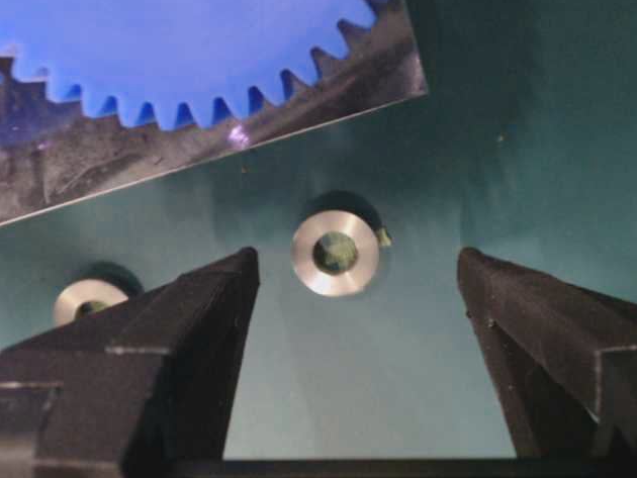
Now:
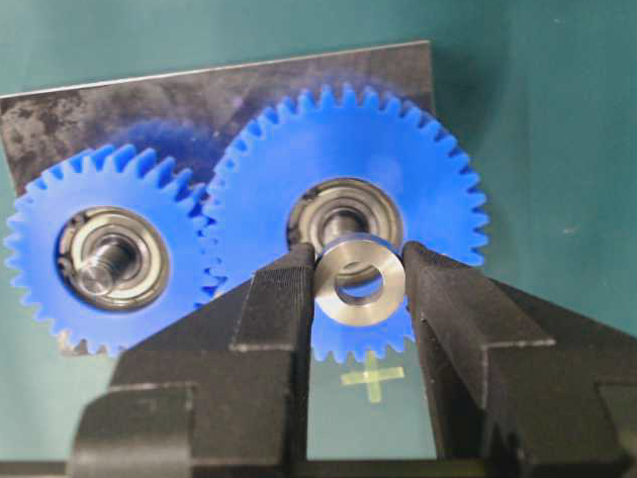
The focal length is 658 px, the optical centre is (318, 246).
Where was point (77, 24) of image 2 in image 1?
out of view
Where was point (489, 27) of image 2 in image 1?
out of view
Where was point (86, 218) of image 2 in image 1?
out of view
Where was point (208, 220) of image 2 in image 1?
out of view
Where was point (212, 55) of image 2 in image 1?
out of view
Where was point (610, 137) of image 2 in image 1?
out of view
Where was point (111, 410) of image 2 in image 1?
on the gripper
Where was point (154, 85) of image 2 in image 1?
out of view
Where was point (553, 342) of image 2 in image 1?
on the gripper
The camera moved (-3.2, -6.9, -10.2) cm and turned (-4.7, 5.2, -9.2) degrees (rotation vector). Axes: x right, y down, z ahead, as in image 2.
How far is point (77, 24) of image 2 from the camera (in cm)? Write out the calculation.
Match in image 1: out of view, so can't triangulate
Depth by eye ≈ 23.8 cm
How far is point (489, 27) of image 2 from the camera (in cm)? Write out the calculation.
Match in image 1: out of view, so can't triangulate
Depth by eye ≈ 23.6 cm
